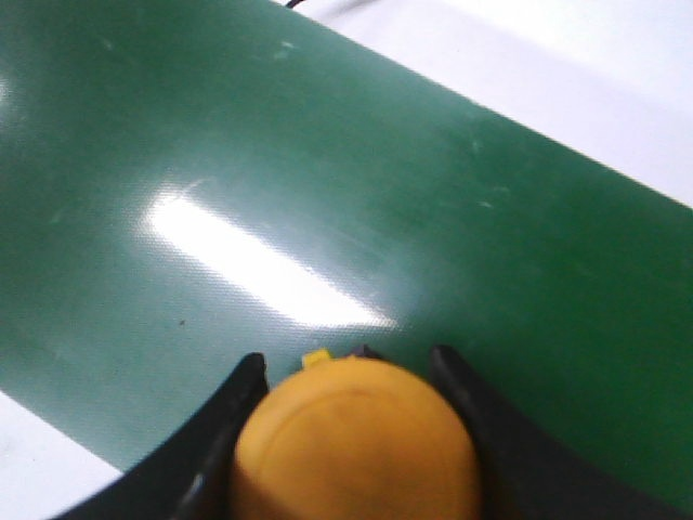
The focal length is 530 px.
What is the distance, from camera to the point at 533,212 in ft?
0.53

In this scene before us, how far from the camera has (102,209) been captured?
169 mm

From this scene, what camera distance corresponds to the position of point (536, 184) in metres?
0.16

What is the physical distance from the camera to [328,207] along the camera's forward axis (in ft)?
0.54

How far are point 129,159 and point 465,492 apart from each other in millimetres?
141

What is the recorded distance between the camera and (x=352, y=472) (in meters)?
0.08

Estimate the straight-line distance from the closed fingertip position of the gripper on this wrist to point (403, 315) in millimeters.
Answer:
46

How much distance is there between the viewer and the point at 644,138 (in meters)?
0.24

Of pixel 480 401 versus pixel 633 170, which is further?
pixel 633 170

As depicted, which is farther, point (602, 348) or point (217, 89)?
point (217, 89)

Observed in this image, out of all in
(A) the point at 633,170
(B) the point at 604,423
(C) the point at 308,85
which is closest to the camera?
(B) the point at 604,423

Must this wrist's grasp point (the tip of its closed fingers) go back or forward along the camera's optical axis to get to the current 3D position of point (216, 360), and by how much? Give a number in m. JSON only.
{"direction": "forward", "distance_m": 0.042}

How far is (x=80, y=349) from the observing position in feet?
0.53

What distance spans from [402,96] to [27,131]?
0.12m

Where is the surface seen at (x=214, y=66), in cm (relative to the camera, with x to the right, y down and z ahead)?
(-4.2, -5.9, 17.5)

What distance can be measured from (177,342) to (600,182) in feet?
0.45

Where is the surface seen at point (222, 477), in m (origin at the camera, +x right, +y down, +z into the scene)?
(-0.017, 0.032, 0.075)

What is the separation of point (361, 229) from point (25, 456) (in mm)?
175

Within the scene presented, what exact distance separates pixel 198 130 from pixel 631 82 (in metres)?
0.20

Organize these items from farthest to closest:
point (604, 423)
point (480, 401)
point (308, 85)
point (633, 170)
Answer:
point (633, 170)
point (308, 85)
point (604, 423)
point (480, 401)

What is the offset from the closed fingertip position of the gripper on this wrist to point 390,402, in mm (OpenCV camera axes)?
(4, -8, -33)

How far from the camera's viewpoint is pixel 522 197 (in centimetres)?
16.3

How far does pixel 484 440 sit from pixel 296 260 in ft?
0.31

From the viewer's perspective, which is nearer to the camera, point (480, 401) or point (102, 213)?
point (480, 401)

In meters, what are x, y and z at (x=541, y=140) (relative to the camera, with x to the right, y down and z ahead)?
(0.061, -0.033, 0.165)

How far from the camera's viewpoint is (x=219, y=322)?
0.526ft

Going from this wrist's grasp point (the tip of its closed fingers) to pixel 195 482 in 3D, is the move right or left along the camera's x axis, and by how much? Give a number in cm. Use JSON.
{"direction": "left", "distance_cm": 2.2}
